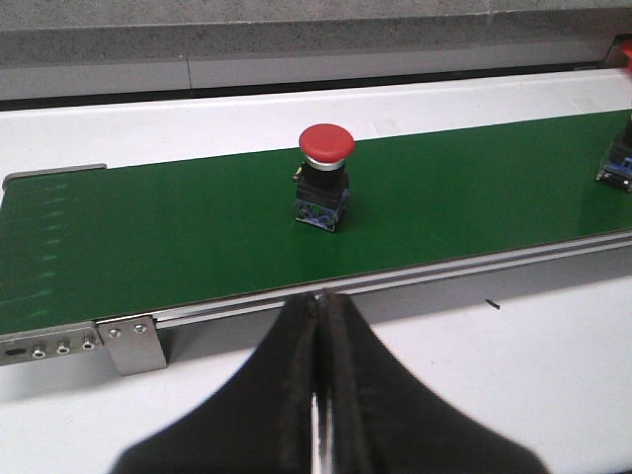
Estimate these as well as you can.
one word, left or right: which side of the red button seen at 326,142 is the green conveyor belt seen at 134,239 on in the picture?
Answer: Left
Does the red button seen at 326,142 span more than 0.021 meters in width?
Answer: Yep
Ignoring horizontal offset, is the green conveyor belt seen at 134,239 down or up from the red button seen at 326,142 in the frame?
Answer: Down
